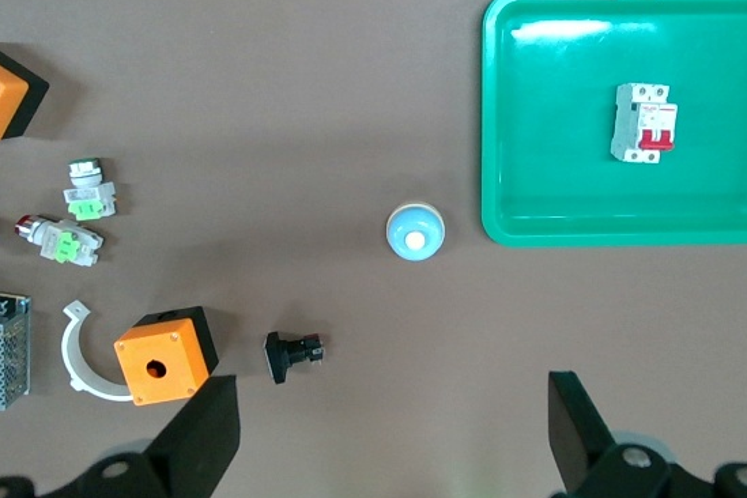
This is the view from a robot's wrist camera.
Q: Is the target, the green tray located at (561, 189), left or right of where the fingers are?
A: Right.
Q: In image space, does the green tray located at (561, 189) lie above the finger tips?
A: Yes.
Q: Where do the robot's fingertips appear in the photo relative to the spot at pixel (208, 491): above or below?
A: Above.
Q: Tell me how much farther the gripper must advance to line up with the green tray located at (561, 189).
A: About 16.5 inches.
